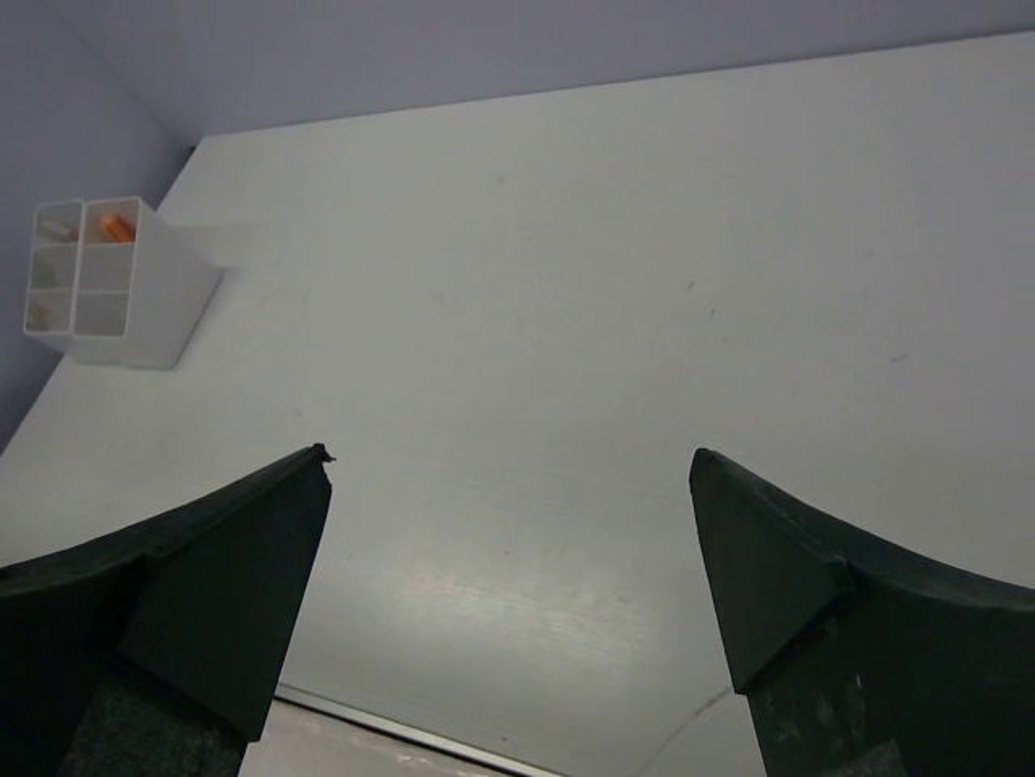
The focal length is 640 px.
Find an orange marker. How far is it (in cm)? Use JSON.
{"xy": [114, 225], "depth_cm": 73.4}
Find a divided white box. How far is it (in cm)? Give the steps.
Position in the image: (105, 300)
Endpoints: (30, 272), (213, 290)
Apparent size = sqrt((213 - 30)^2 + (290 - 272)^2) = 184 px
True size: about 22.5 cm
Depth = focal length * true size / apparent size = 640 * 22.5 / 184 = 78.3 cm
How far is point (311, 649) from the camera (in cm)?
51.8
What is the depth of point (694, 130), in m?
0.66
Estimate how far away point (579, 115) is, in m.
0.73
